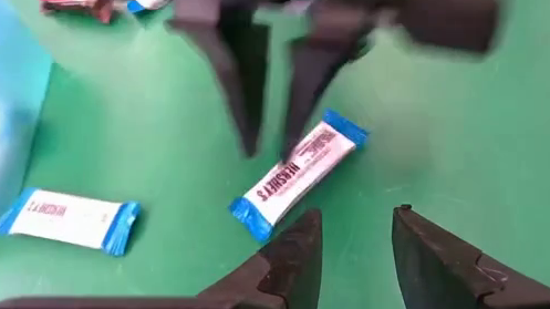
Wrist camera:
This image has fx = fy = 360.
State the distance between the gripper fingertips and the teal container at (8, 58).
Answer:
~31.1 cm.
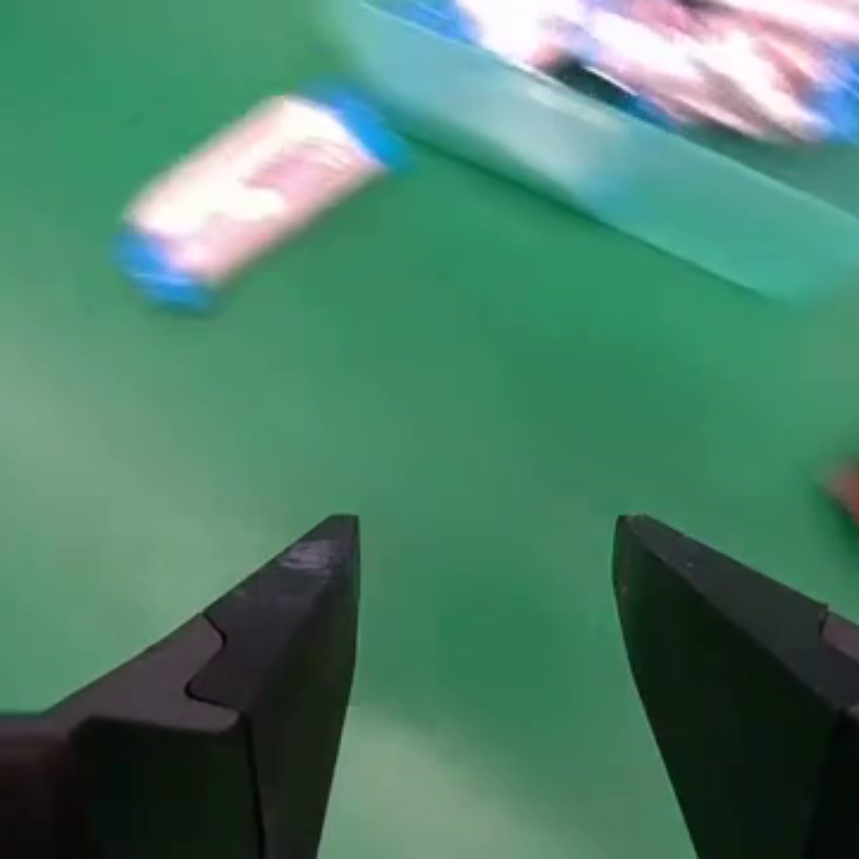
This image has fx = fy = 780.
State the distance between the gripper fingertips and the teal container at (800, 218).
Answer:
~14.2 cm.
